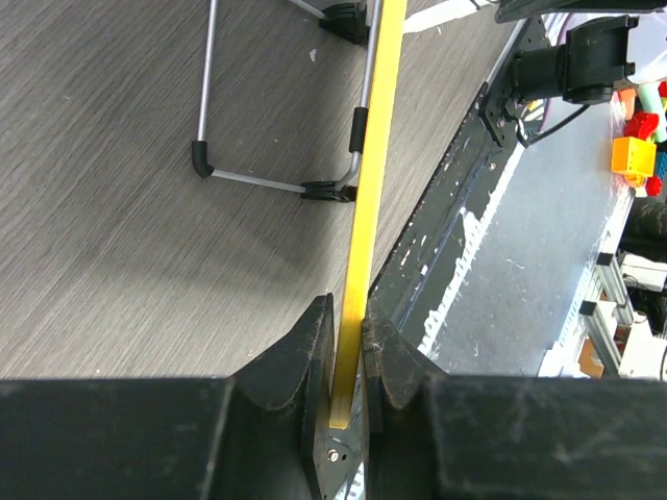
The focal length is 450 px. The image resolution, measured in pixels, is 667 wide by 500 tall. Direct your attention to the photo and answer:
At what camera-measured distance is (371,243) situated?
122mm

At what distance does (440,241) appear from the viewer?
52.3 cm

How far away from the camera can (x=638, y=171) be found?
2.860 feet

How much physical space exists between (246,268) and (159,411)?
0.331m

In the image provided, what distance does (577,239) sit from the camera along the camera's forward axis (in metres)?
0.802

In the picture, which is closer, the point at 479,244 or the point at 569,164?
the point at 479,244

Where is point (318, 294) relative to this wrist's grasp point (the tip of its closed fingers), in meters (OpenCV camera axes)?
(-0.017, 0.021, 0.261)

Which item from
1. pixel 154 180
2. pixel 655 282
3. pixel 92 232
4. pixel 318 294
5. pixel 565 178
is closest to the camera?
pixel 92 232

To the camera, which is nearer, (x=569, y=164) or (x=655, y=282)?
(x=569, y=164)

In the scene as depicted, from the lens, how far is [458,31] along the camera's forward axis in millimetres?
508

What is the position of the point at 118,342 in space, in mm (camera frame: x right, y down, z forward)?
(-142, 61, 302)

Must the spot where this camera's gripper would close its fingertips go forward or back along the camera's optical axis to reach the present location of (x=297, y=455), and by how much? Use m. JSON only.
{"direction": "back", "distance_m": 0.082}

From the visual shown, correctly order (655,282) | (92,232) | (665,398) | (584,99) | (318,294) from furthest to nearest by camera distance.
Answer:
(655,282) > (584,99) > (318,294) > (92,232) > (665,398)

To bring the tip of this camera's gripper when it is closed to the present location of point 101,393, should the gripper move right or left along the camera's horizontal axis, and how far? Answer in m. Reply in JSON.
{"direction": "left", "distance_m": 0.021}

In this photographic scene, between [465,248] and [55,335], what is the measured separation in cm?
43.8

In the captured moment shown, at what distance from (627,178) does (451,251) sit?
62.5 cm

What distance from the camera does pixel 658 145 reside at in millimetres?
1015

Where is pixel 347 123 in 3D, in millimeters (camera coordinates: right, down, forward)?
(13, -115, 411)

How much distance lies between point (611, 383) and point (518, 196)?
65.7 cm

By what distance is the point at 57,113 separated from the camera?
0.266 meters

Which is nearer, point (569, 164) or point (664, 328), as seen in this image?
point (569, 164)

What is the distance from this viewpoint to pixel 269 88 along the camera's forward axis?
1.165 ft

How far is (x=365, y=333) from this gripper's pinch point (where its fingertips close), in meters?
0.038

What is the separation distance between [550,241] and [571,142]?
17.4 cm

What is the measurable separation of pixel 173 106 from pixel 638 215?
3.609 meters

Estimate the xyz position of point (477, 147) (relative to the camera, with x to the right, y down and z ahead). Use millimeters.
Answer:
(180, -128, 554)

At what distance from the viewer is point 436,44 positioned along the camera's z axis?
1.589ft
